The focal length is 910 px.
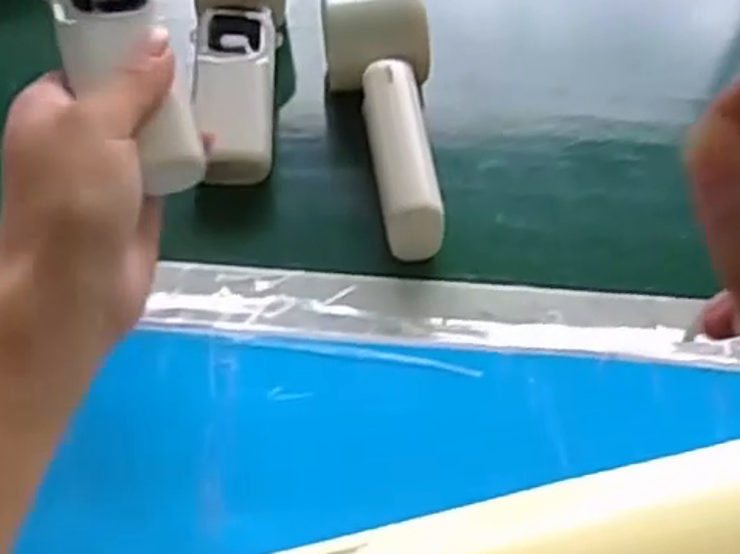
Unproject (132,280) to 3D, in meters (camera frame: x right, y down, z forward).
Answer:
(-0.083, 0.001, 0.320)

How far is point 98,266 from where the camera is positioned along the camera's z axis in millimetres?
299

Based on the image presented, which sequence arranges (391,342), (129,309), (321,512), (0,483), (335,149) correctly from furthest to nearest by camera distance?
(335,149) > (391,342) > (321,512) > (129,309) > (0,483)

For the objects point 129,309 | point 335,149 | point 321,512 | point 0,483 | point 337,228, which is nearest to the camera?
point 0,483

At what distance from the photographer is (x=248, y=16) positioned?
50.8 centimetres

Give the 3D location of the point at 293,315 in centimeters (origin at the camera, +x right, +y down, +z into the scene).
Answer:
(-3.5, 1.8, 42.4)

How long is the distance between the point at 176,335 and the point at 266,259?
6.9cm

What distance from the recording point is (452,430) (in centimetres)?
39.0

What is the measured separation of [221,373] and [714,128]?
0.27m

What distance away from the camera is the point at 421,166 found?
44.5cm

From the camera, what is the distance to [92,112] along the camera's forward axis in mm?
306

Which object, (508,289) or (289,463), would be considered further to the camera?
(508,289)

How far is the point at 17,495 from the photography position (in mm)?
287

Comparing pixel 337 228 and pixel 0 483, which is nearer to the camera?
pixel 0 483

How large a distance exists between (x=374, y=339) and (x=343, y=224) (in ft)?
0.29

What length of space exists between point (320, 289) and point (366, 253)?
3.7 cm

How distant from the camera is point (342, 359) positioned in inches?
16.03

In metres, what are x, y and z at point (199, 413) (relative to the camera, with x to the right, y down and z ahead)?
(-0.072, 0.058, 0.385)

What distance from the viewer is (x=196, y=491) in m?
0.37

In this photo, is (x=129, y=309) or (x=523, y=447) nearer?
(x=129, y=309)

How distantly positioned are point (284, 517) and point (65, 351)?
12.5cm

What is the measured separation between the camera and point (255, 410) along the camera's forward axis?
0.39m

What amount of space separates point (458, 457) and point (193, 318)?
0.13 meters
